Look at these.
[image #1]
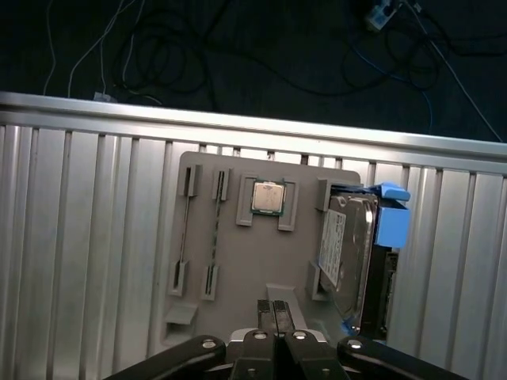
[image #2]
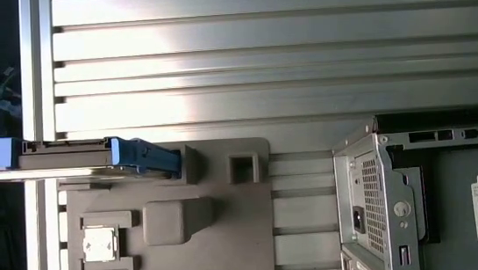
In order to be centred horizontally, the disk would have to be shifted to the right.
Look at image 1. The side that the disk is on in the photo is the right.
